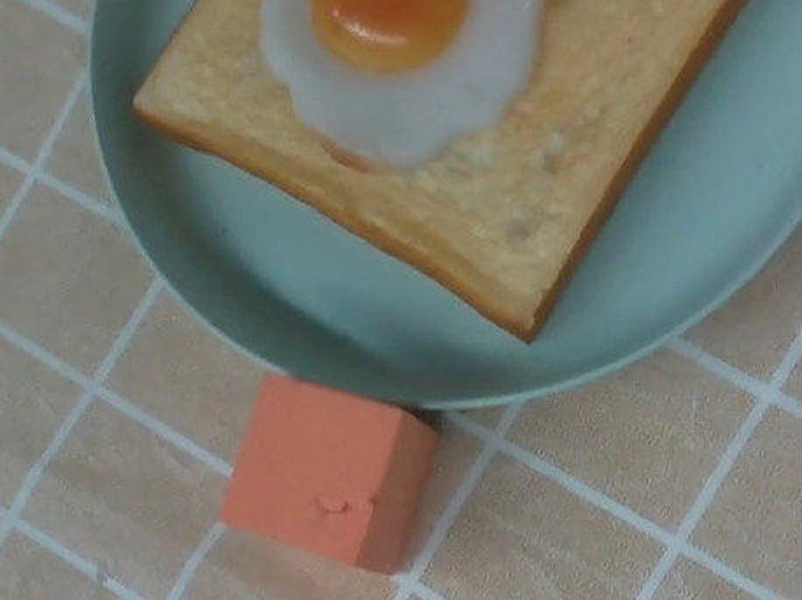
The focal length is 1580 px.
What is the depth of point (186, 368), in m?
0.394
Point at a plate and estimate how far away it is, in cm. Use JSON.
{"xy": [289, 287], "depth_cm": 38.9}
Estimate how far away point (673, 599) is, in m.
0.354
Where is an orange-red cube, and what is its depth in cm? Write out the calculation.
Pixel: (337, 453)
Edge pixels: (242, 449), (419, 499)
Size in pixels = sqrt((419 - 242)**2 + (499 - 449)**2) = 184 px
Real size ~ 4.2 cm
Depth = focal length * real size / size in pixels = 1580 * 4.2 / 184 = 36.1 cm
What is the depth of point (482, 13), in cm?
36.0
